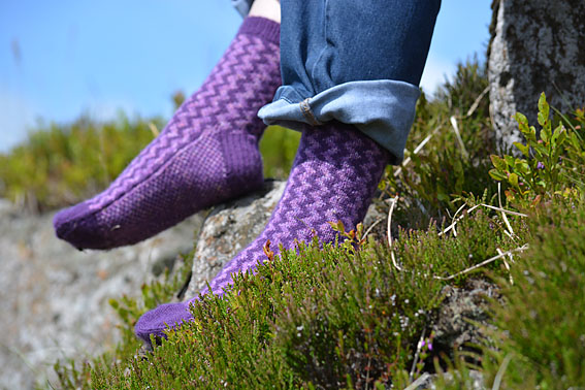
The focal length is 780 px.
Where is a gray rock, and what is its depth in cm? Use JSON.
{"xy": [231, 232], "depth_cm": 102.6}
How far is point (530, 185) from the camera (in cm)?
78.2
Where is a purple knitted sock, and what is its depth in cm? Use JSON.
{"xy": [301, 206], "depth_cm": 82.4}
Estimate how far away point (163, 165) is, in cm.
100.0
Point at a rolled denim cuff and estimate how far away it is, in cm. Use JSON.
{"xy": [351, 108], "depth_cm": 77.9}
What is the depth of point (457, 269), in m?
0.667
